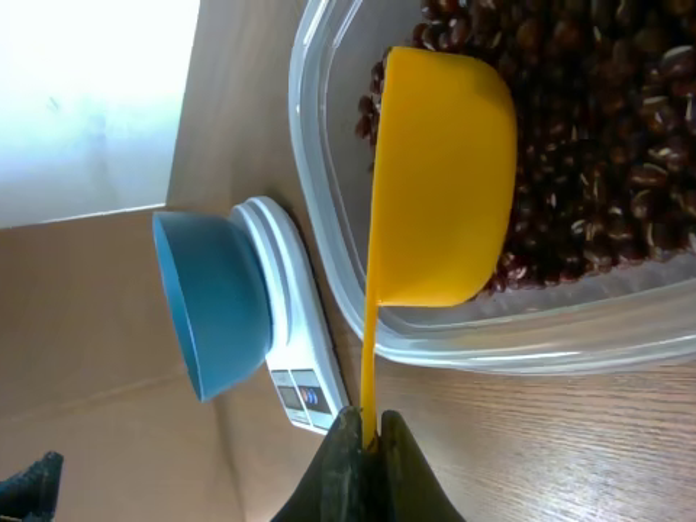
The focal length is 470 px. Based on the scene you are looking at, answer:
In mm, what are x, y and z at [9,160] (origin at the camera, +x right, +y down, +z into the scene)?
(-561, -168, 812)

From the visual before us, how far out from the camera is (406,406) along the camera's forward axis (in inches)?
11.90

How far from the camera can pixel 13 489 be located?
0.503 meters

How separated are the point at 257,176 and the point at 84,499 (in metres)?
0.946

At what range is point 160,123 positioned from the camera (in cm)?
80.9

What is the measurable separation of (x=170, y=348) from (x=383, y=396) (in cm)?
96.4

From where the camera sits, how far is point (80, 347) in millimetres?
1104

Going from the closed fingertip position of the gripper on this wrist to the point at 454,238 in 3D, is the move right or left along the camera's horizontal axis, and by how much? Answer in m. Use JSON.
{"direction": "right", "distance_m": 0.017}

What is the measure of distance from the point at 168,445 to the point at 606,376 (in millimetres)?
1157

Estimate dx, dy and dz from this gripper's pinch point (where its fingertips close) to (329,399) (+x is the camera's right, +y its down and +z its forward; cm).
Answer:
(-1.9, 7.5, 27.9)

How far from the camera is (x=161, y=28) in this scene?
1.898ft

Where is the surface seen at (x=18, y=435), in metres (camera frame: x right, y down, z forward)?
(-0.692, 0.368, 1.028)

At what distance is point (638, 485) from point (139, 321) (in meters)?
1.168

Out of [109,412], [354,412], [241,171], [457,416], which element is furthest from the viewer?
[109,412]

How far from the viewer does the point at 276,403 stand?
60.8 centimetres

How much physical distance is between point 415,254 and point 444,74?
0.131 ft

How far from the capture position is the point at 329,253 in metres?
0.175

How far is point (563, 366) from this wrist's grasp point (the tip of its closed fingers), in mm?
40

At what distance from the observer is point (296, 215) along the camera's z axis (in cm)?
40.9

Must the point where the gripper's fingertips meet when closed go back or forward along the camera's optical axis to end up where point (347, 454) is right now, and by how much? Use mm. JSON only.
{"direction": "back", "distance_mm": 22}

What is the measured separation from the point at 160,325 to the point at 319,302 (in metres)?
0.905

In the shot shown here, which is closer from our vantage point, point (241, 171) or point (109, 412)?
point (241, 171)

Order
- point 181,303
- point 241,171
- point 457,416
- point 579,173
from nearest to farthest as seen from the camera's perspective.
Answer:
point 579,173
point 457,416
point 181,303
point 241,171

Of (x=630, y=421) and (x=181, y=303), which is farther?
(x=181, y=303)

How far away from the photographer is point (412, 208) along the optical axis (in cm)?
9.7

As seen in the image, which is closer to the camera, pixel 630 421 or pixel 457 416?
pixel 630 421

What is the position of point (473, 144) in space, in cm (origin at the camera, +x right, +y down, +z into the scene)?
(2.7, -2.5, 9.9)
